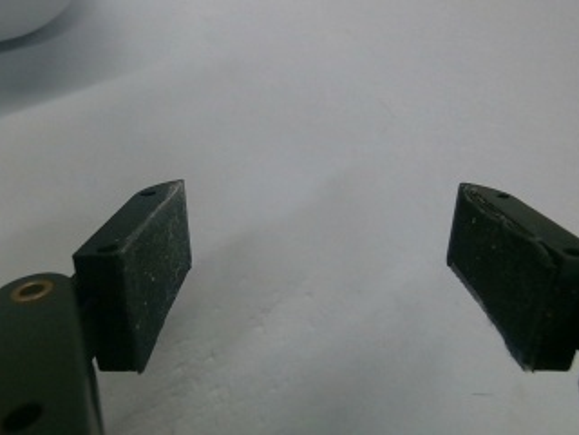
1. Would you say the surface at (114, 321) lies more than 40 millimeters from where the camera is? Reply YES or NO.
YES
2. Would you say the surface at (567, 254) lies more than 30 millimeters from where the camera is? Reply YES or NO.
YES
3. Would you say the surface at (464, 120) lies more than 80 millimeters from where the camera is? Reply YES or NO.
YES
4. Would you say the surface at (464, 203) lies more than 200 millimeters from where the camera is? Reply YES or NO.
NO
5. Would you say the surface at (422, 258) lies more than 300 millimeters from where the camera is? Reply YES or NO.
NO
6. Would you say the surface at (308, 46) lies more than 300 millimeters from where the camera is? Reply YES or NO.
NO
